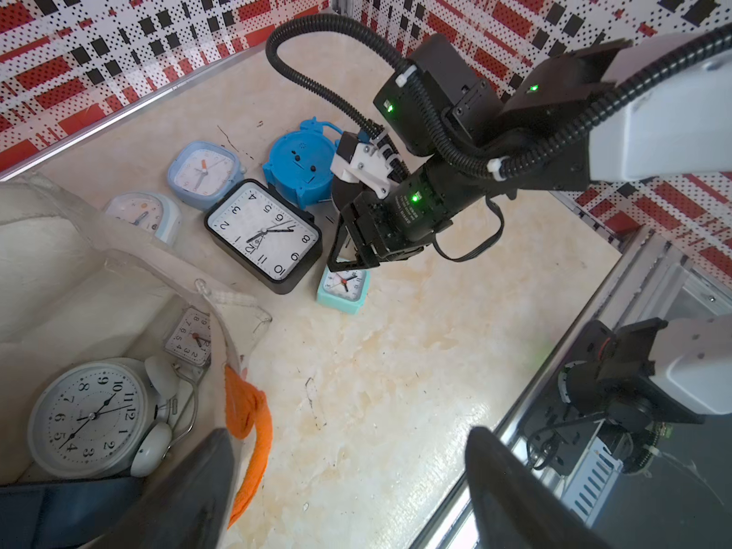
Between the round white clock at (91, 417) and the black clock at (264, 236), the lens is nearest to the round white clock.
The distance separating point (633, 449) and the round white clock at (91, 417) is roughly 630mm.
Along the optical axis, point (705, 453) is offset behind point (677, 367) by 151mm.
Of point (550, 391) and point (385, 235), the shallower in depth is point (385, 235).
In this image, point (260, 120) is behind point (633, 449) by roughly 116mm.
The direct distance between the black clock at (264, 236) and point (385, 235) works out to 201mm.
Point (574, 184) sits 196mm from the camera.
